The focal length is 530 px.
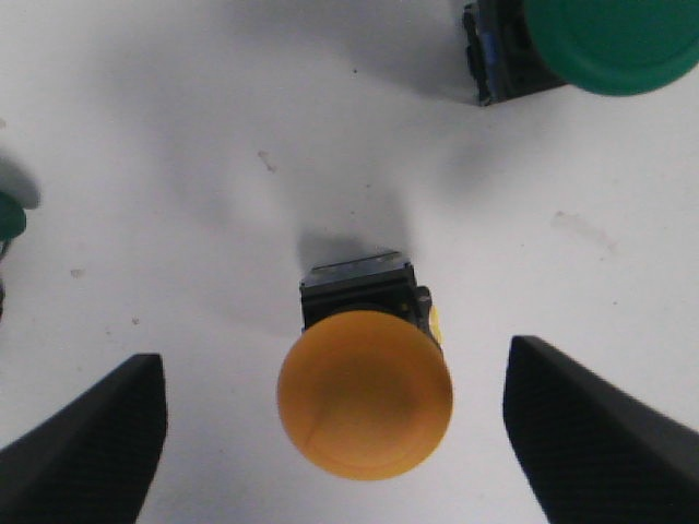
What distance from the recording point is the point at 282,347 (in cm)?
19.7

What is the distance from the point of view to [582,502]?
0.08 meters

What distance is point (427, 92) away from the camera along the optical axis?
0.590 ft

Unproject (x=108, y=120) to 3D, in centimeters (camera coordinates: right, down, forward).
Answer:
(-8.3, -4.1, 18.6)

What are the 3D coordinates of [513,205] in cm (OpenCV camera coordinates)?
(5.6, -1.1, 18.5)

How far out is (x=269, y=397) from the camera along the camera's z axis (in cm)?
20.0

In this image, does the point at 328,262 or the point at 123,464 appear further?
the point at 328,262

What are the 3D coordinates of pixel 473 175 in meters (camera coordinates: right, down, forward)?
(0.042, -0.022, 0.184)

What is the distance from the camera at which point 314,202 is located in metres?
0.19

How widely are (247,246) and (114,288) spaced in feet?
0.17

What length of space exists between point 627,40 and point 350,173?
9.8cm

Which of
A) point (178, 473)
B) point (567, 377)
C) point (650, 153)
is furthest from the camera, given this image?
point (178, 473)

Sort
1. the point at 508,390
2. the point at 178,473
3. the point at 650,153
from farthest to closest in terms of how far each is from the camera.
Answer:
the point at 178,473, the point at 650,153, the point at 508,390

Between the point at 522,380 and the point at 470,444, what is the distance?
0.371ft

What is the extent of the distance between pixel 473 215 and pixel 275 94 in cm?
8.0

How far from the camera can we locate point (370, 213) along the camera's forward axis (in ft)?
0.62

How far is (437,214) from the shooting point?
0.19m

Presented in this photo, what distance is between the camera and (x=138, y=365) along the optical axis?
99mm

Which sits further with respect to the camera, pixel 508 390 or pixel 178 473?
pixel 178 473

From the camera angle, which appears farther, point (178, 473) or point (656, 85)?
point (178, 473)

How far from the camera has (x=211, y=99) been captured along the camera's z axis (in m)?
0.18

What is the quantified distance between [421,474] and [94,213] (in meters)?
0.15

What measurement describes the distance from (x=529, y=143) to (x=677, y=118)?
48 millimetres
